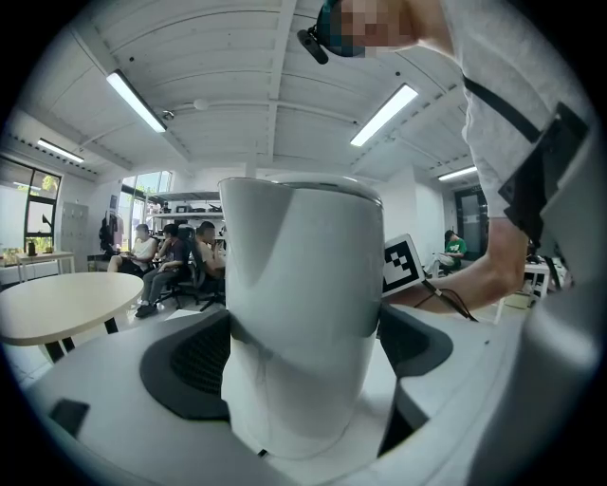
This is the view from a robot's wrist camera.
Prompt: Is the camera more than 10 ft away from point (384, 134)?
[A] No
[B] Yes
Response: A

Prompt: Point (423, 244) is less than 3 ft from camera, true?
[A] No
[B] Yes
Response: A

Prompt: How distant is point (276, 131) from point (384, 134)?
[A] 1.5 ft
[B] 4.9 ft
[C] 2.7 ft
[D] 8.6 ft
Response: B

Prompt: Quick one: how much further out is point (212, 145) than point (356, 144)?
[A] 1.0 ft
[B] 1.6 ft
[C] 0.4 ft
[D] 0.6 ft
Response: A

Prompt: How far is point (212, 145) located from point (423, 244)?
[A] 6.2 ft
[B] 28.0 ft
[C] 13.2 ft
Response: C

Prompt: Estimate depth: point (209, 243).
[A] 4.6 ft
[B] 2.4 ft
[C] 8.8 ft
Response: A

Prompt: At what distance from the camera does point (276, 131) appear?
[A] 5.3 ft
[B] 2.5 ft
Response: A

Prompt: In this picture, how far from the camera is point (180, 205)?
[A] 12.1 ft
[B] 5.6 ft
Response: B

